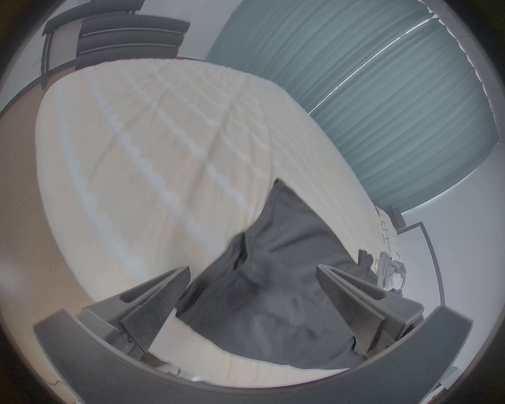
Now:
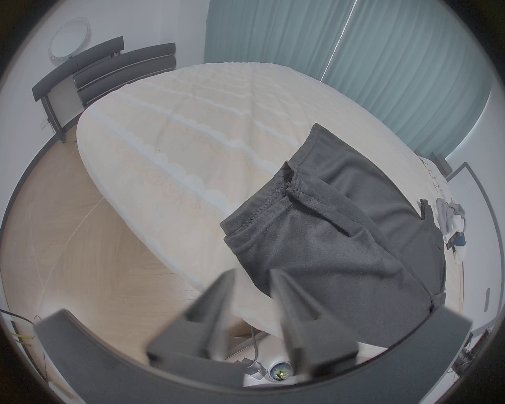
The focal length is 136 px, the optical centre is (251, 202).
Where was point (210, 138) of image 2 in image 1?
[147, 184]
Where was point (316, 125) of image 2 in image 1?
[278, 181]
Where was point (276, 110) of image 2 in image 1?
[241, 151]
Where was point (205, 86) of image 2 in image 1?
[179, 94]
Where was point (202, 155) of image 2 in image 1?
[133, 210]
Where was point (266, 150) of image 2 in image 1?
[204, 211]
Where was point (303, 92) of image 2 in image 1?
[282, 128]
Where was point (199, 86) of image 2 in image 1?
[172, 93]
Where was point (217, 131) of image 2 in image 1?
[159, 174]
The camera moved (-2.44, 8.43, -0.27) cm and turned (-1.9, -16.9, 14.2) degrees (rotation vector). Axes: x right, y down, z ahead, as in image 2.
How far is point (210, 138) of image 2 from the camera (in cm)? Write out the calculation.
Match in image 1: (147, 184)
Lens distortion: too large to triangulate
Estimated depth: about 16.7 cm
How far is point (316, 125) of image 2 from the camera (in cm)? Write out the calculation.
Match in image 1: (278, 181)
Lens distortion: too large to triangulate
Estimated depth: about 23.9 cm
